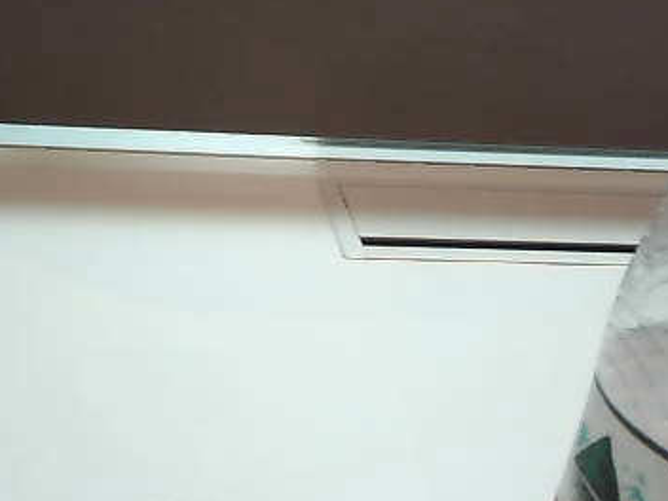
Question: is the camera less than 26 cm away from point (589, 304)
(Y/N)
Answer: N

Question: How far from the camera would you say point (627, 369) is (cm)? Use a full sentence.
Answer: The camera sees point (627, 369) at a depth of 19.8 cm.

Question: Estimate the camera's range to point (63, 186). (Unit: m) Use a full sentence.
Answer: The estimated depth of point (63, 186) from the camera is 0.562 m.

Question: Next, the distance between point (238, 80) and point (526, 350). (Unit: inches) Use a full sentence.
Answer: The vector from point (238, 80) to point (526, 350) has a length of 11.0 in.

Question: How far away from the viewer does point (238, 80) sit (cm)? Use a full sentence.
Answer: The range from the camera to point (238, 80) is 59.8 cm.

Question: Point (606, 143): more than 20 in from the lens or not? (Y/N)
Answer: Y

